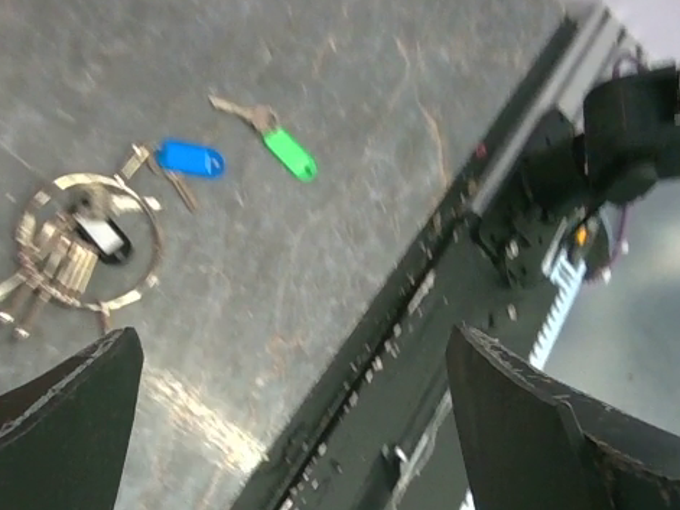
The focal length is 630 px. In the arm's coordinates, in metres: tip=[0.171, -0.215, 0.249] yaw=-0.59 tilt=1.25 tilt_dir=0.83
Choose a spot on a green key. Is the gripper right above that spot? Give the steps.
Green key: pixel (289, 150)
Going straight down, the gripper lands at: (112, 420)
Gap right in the picture: about 0.107 m
Gap up in the picture: about 0.197 m
Picture right, in the arm's axes = (cos(yaw), sin(yaw)) = (cos(-0.59), sin(-0.59)) = (0.831, -0.556)
Picture up, in the arm's axes = (-sin(yaw), cos(yaw)) = (0.556, 0.831)
Move = gap right * picture right + gap up * picture up = 0.107 * (0.831, -0.556) + 0.197 * (0.556, 0.831) = (0.198, 0.104) m
Target = tip + move = (0.171, -0.215) + (0.198, 0.104) = (0.369, -0.111) m
Length of the move = sqrt(0.198^2 + 0.104^2) = 0.224 m
Lined up (within 0.02 m)? 0.224 >= 0.02, so no
